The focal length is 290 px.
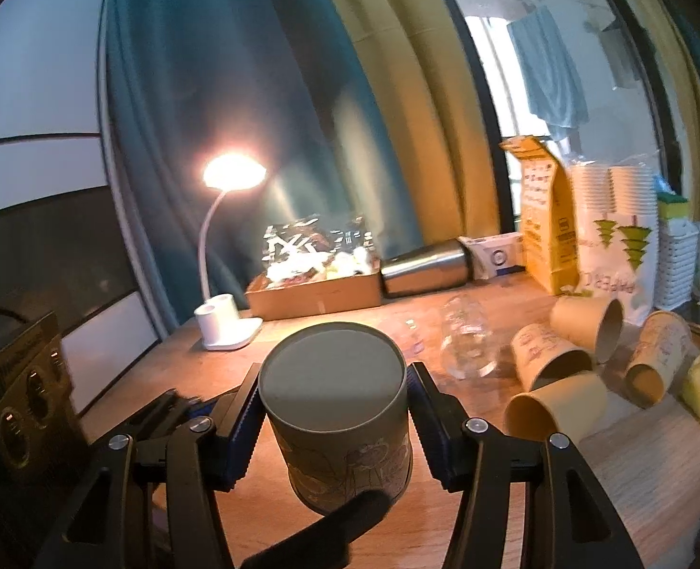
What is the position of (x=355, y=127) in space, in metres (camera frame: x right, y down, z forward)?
(0.013, -0.275, 0.467)

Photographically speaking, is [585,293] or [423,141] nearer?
[585,293]

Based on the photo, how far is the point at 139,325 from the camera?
20.12 inches

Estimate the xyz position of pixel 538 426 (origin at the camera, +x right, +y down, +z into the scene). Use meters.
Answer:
(0.158, 0.115, 0.186)

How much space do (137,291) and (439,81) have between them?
0.733m

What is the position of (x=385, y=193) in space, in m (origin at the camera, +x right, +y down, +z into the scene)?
(0.064, -0.164, 0.513)

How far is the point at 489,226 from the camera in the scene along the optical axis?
537 mm

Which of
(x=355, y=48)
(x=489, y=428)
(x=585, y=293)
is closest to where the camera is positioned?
(x=489, y=428)

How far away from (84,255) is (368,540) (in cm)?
60.9

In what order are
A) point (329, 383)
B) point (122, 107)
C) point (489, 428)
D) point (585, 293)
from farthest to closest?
point (122, 107), point (585, 293), point (329, 383), point (489, 428)

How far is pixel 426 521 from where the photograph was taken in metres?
0.156

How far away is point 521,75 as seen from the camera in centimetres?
113.8

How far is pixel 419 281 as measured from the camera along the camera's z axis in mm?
525

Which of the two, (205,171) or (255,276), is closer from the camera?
(205,171)

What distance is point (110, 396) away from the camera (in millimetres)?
368

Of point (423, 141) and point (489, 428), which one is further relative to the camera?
point (423, 141)

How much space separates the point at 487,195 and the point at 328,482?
0.554m

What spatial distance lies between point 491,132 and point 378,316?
1.528ft

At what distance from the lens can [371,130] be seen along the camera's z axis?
45.5 centimetres

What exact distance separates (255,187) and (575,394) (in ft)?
1.996

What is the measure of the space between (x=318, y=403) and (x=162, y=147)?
0.636 metres

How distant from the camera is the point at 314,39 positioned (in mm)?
409

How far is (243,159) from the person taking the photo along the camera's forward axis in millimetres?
433
